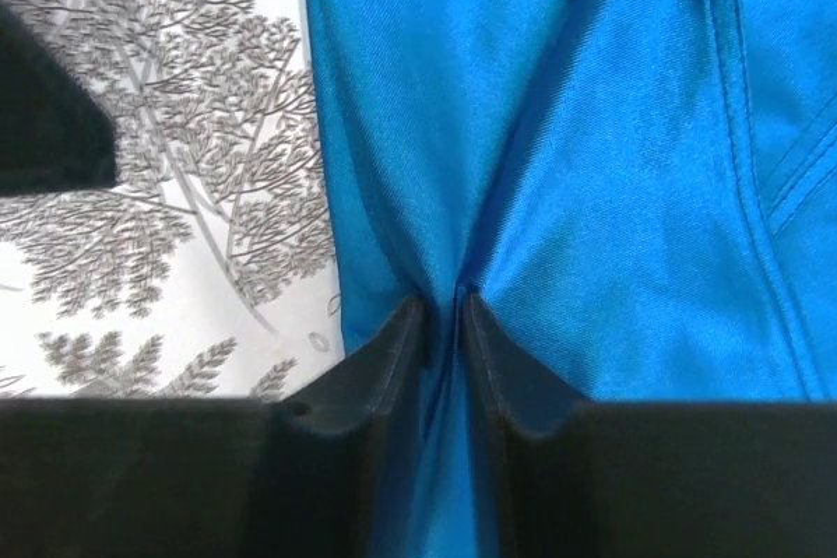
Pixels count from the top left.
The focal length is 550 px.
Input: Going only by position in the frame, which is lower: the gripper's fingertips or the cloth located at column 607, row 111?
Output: the gripper's fingertips
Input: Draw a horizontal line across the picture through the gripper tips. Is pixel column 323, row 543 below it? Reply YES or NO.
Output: YES
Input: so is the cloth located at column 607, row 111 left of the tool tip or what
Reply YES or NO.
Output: NO
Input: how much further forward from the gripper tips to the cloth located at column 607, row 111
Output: 37 millimeters
